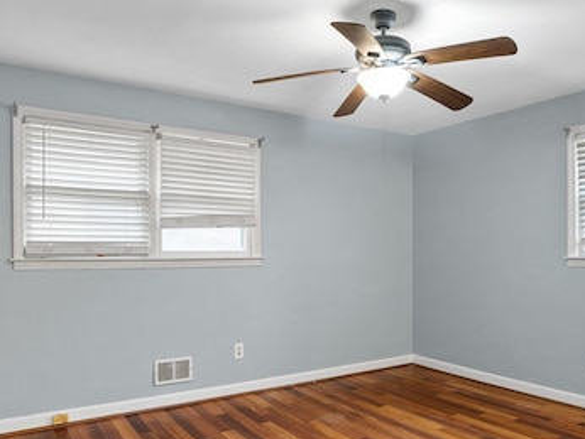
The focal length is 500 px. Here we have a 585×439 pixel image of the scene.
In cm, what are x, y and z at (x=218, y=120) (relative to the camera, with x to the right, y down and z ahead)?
(-62, -82, 433)

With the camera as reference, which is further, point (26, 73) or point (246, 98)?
point (246, 98)

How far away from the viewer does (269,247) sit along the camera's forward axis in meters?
4.52

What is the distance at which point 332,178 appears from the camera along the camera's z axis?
16.2ft

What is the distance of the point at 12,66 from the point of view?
3.54 meters

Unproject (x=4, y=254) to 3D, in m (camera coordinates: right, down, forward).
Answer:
(-1.94, 0.25, 3.39)

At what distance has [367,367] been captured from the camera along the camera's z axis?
503 centimetres

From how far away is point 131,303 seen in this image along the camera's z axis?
382 centimetres

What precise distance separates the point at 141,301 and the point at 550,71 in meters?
3.46

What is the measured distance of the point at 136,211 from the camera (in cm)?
389

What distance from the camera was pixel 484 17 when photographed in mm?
2848

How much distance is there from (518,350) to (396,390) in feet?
3.71

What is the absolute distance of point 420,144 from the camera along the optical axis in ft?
17.8

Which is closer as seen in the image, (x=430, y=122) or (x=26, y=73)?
(x=26, y=73)

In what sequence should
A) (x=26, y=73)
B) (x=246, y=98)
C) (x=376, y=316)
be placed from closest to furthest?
(x=26, y=73) → (x=246, y=98) → (x=376, y=316)

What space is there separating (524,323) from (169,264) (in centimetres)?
308

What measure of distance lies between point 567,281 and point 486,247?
2.63ft

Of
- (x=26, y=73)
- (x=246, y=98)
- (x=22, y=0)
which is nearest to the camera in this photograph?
(x=22, y=0)

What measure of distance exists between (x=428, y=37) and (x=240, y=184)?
6.48 feet

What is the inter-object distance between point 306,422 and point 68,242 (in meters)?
2.15

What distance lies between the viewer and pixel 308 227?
4764 millimetres

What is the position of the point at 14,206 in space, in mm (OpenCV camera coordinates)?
(-1883, -74, 3435)

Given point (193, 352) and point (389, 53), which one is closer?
point (389, 53)
